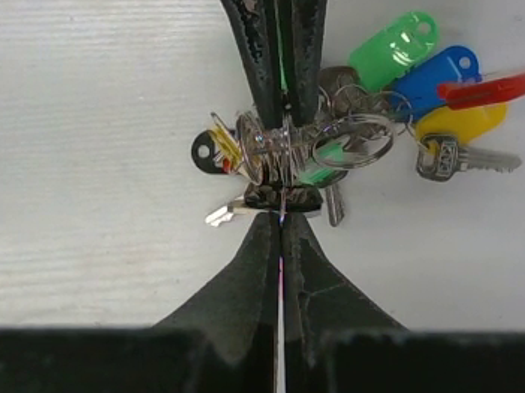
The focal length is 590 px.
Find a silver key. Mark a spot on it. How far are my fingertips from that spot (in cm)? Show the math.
Where the fingertips would meet: pixel (283, 223), depth ≈ 14.9 cm
Silver key: pixel (455, 159), depth ≈ 28.3 cm
Forward = object depth - fingertip depth = 28.3 - 14.9 = 13.4 cm
Right of the fingertips ≈ 8.2 cm
Down from the fingertips ≈ -1.6 cm
Distance = √(forward² + right² + down²) = √(13.4² + 8.2² + (-1.6)²) = 15.8 cm
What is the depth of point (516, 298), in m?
0.292
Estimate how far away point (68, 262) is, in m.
0.288
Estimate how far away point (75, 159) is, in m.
0.285
